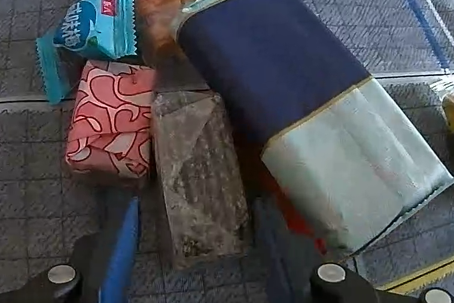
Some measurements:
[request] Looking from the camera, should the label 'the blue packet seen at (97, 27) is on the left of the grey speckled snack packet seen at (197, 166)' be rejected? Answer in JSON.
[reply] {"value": "no"}
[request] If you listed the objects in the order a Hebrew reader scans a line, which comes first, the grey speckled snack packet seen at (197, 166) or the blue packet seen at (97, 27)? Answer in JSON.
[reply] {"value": "the grey speckled snack packet"}
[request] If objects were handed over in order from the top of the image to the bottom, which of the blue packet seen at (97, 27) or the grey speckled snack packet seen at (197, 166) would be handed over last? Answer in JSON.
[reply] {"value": "the grey speckled snack packet"}
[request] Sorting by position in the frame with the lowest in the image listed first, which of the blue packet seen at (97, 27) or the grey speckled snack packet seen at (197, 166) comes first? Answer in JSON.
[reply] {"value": "the grey speckled snack packet"}
